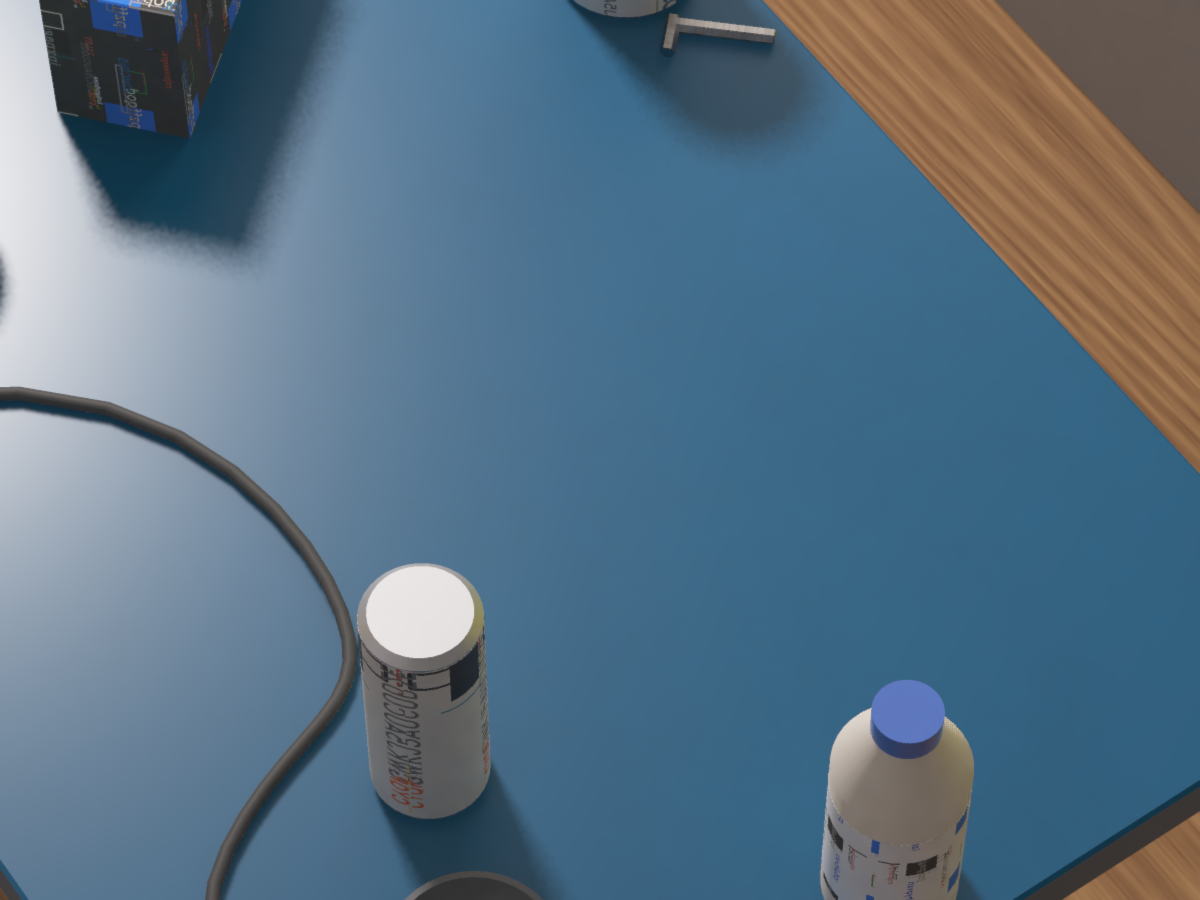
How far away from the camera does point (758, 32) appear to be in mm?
2196

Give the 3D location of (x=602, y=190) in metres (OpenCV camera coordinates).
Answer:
(0.001, -0.125, 2.150)

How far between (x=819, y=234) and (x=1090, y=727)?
29.5 cm

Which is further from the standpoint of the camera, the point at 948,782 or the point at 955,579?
the point at 955,579

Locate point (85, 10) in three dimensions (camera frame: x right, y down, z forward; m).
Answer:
(-0.242, -0.207, 2.103)

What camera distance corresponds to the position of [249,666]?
2.002m

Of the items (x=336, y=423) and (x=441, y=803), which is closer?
(x=441, y=803)

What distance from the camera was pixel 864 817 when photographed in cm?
184.4

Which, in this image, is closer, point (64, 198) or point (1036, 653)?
point (1036, 653)

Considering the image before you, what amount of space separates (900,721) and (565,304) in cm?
37.1

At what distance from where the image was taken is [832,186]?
7.059 ft

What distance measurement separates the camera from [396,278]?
2121mm

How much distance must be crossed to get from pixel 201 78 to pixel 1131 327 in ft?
3.677

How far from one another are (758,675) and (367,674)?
0.209m

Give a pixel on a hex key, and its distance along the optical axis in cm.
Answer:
[709,30], 219.8 cm

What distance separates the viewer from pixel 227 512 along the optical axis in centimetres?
204.8

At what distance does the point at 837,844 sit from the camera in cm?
188.2

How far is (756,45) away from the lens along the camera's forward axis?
2.200 m
